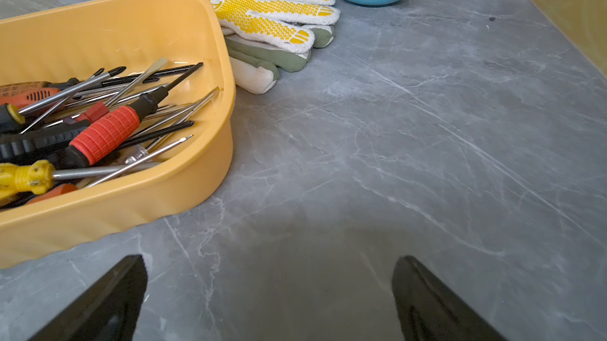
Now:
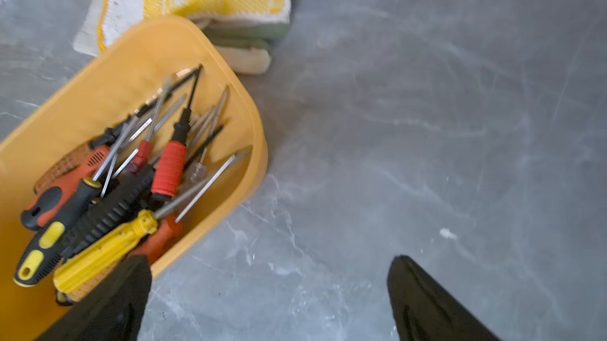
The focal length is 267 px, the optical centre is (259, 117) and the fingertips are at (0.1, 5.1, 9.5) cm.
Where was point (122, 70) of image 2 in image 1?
[122, 27]
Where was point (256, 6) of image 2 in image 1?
[279, 32]
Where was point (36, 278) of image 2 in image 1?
out of view
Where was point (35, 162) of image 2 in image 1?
out of view
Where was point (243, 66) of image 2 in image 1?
[244, 79]
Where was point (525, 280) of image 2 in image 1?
out of view
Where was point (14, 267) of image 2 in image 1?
out of view
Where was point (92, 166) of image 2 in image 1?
[29, 100]
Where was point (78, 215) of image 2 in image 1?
out of view
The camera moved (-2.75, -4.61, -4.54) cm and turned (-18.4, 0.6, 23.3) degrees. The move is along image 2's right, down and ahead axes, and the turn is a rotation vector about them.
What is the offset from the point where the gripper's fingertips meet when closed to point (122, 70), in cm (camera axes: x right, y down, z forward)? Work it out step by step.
Same point in image 1: (122, 27)
Lens distortion: small
Without the rotation = (122, 27) rotated by (18.4, -0.6, -23.3) degrees = (52, -5)
Shift in y = -5 - 70 = -75 px
Pixels from centre = -5 - 117 = -122 px
Depth = (focal length * move down - pixels from centre * move ahead) / shift = (267 * (-4.61) - (-122) * (-4.54)) / (-75) = (-1230.87 - 553.88) / (-75) = -1784.75 / (-75) = 23.8 cm
Right of the camera ≈ -12.3 cm
Down from the camera ≈ -3.9 cm
From the fingertips = (right, down, depth) - fingertips = (-12.3, -3.9, 23.8) - (0.1, 5.1, 9.5) = (-12.4, -9.0, 14.3) cm
Would closing now pinch that exact spot? no
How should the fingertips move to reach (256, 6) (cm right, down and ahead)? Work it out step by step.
Same point in image 1: (279, 32)
Lens distortion: small
Without the rotation = (279, 32) rotated by (18.4, -0.6, -23.3) degrees = (219, -75)
Shift in y = -75 - 6 = -81 px
Pixels from centre = -75 - 117 = -192 px
Depth = (focal length * move down - pixels from centre * move ahead) / shift = (267 * (-4.61) - (-192) * (-4.54)) / (-81) = (-1230.87 - 871.68) / (-81) = -2102.55 / (-81) = 26.0 cm
Right of the camera ≈ -0.3 cm
Down from the camera ≈ -10.1 cm
From the fingertips = (right, down, depth) - fingertips = (-0.3, -10.1, 26.0) - (0.1, 5.1, 9.5) = (-0.4, -15.2, 16.5) cm
Would closing now pinch that exact spot? no
